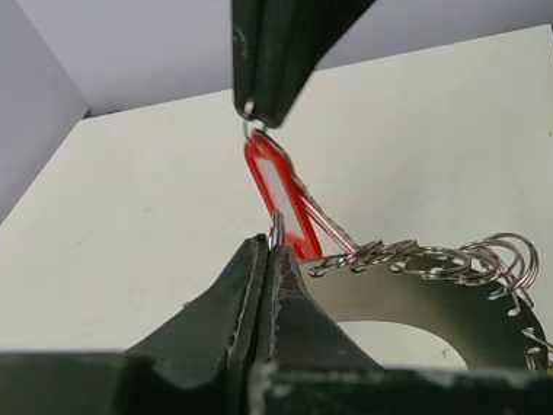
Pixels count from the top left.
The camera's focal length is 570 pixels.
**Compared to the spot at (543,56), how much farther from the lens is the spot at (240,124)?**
13.0 centimetres.

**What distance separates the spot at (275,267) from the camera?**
12.3 centimetres.

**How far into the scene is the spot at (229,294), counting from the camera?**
10.6 centimetres.

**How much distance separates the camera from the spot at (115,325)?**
55.4 centimetres.

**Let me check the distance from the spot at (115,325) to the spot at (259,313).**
49.0 centimetres.

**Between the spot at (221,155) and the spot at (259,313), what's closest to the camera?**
The spot at (259,313).

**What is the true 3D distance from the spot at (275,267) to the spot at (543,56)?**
58.3 centimetres.

